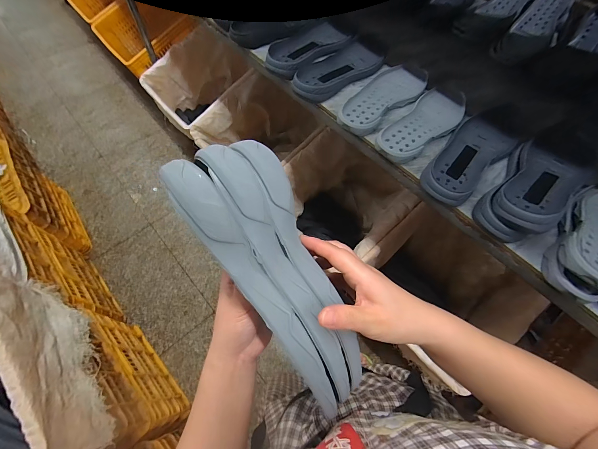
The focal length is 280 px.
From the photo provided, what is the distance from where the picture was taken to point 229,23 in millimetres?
721

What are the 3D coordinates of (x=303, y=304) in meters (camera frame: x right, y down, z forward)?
(0.004, 0.073, 0.250)

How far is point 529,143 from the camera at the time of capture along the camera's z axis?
56.7 centimetres

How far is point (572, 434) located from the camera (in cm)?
24.4

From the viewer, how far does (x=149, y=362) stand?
110.2 cm

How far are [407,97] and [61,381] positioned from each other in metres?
0.962

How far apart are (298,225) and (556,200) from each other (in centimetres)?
97.5

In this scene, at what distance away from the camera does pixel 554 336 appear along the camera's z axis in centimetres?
107.6

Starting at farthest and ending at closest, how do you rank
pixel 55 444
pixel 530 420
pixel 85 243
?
pixel 85 243, pixel 55 444, pixel 530 420

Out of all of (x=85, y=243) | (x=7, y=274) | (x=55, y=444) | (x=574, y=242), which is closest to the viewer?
(x=574, y=242)

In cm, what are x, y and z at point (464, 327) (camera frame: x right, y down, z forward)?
(16.1, 10.0, 26.8)

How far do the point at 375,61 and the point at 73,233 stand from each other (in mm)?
1518

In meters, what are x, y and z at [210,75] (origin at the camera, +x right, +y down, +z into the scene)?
(-0.516, -0.867, 1.609)

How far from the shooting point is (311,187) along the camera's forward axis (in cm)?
128.5

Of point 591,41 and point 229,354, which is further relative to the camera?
point 591,41

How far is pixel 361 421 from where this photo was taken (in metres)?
0.278

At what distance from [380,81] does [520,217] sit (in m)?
0.437

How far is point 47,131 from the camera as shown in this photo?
1778 mm

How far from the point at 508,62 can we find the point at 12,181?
180.8 centimetres

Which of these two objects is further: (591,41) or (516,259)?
(591,41)

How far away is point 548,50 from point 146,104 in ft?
7.338

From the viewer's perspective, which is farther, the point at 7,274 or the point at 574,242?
the point at 7,274

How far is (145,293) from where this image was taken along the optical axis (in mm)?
1344
